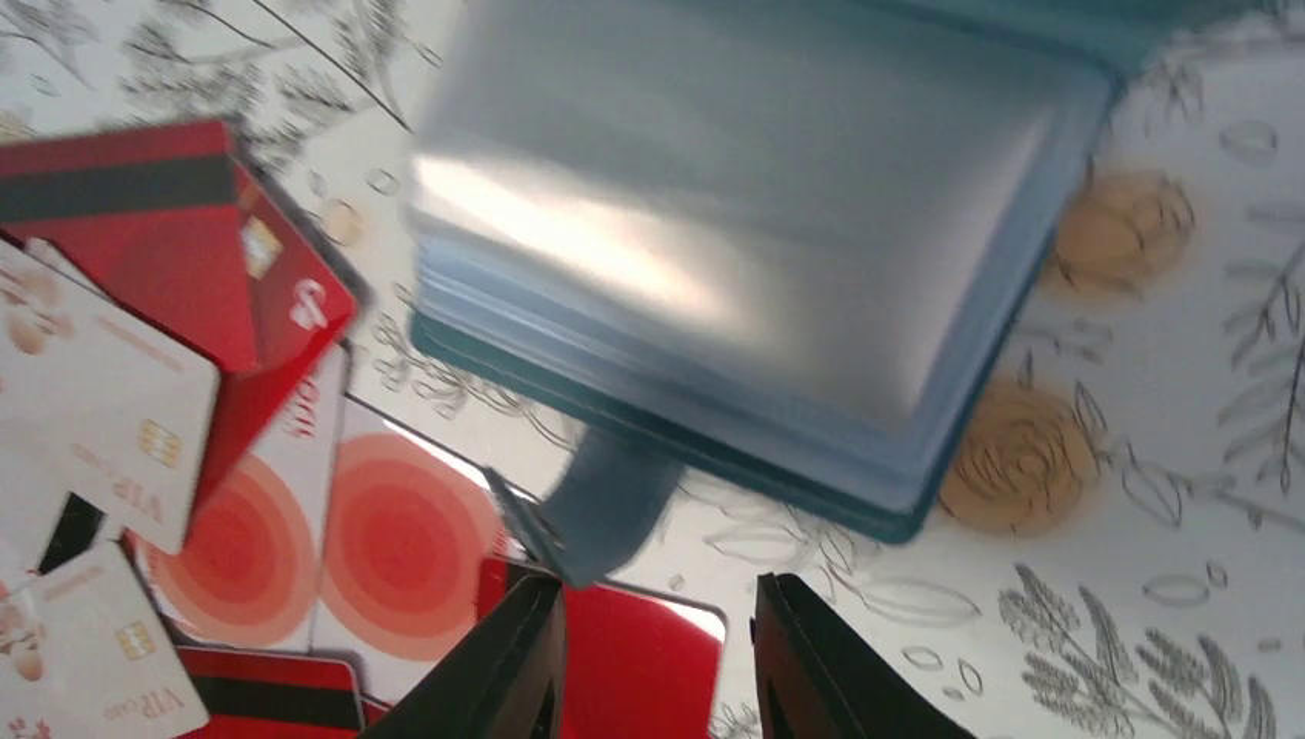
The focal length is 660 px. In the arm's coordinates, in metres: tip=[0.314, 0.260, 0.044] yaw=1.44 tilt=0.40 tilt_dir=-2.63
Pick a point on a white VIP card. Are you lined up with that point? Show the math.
White VIP card: pixel (93, 676)
Where the gripper would land: (714, 528)
Gap right in the image ≈ -0.174 m
Gap up in the image ≈ -0.058 m
Image right, in the arm's axes = (cos(yaw), sin(yaw)) = (cos(1.44), sin(1.44)) = (0.130, 0.991)
Image up, in the arm's axes = (-sin(yaw), cos(yaw)) = (-0.991, 0.130)
Move = gap right × image right + gap up × image up = -0.174 × (0.130, 0.991) + (-0.058) × (-0.991, 0.130) = (0.035, -0.180) m
Goal = tip + move = (0.314, 0.260) + (0.035, -0.180) = (0.349, 0.080) m
Distance to move = √(0.035² + (-0.180)²) = 0.183 m
Lined up (within 0.02 m)? 0.183 ≥ 0.02, so no
